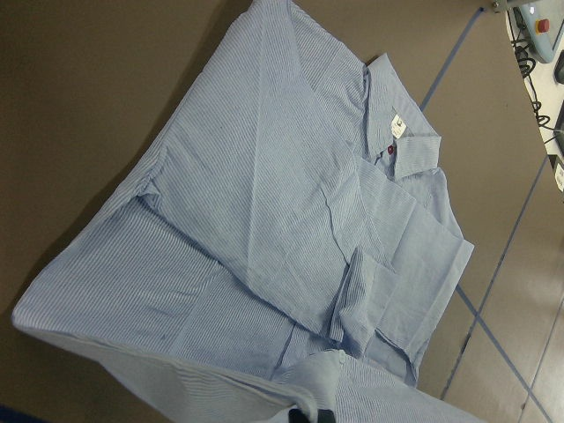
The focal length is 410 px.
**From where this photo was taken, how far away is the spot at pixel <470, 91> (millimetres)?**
Somewhere near 652 mm.

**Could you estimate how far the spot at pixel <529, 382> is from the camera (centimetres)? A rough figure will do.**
Estimated at 97 cm.

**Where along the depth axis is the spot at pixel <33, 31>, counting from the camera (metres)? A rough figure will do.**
I'd say 0.28 m.

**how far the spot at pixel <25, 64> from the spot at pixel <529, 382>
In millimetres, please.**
It comes to 1146 mm.

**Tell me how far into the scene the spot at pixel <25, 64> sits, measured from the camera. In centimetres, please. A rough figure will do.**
Close to 28 cm.

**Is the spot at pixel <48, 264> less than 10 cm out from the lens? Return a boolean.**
false

